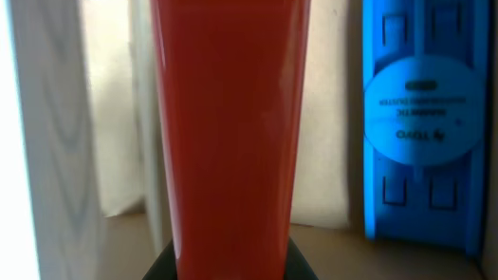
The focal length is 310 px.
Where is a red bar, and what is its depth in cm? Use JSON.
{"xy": [232, 13], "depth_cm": 4.8}
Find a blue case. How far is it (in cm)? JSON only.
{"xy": [426, 7], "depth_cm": 14.6}
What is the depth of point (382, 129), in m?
0.155
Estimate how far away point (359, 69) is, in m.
0.183
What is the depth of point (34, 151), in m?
0.377
